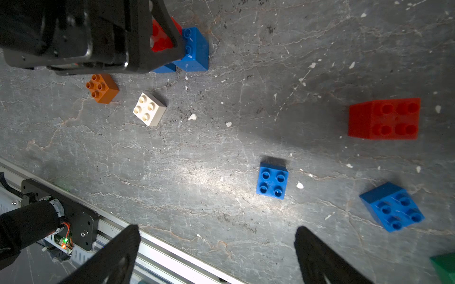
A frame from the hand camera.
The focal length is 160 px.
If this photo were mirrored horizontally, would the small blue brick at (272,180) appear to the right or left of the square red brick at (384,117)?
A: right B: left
A
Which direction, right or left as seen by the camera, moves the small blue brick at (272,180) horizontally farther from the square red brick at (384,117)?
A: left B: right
A
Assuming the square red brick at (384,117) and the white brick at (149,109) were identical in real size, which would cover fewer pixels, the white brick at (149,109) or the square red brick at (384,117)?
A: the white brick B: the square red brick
A
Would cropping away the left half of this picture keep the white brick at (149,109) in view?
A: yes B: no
B
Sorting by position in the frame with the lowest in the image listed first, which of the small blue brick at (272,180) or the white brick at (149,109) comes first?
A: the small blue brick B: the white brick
A
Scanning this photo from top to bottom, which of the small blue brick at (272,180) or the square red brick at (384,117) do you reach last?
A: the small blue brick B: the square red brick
A
